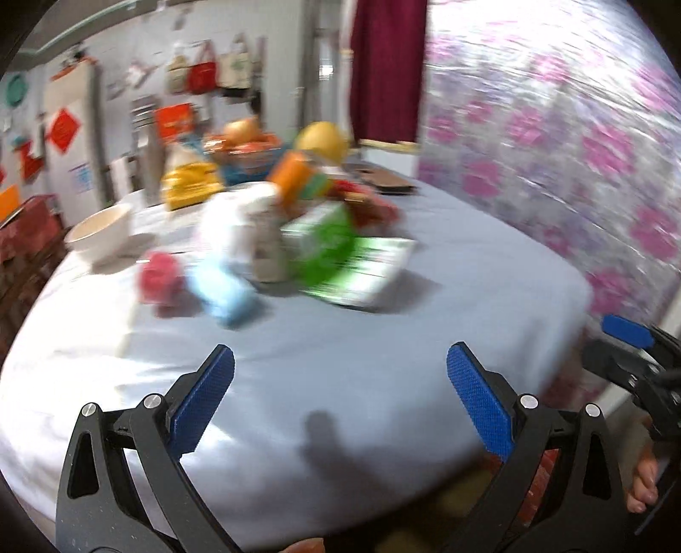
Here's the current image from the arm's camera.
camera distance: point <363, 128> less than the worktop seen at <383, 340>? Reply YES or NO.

NO

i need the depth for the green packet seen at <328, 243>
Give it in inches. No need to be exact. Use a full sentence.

Looking through the camera, the green packet seen at <328, 243> is about 9 inches away.

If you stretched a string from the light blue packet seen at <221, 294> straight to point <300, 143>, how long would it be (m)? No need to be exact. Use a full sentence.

The Euclidean distance from the light blue packet seen at <221, 294> to point <300, 143> measures 0.50 metres.

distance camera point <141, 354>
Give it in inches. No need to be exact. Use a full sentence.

The camera is separated from point <141, 354> by 6 inches.

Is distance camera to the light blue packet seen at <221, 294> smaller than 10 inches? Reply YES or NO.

YES

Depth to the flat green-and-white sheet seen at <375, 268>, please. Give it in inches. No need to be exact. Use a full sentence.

Measured from the camera, the flat green-and-white sheet seen at <375, 268> is 8 inches away.

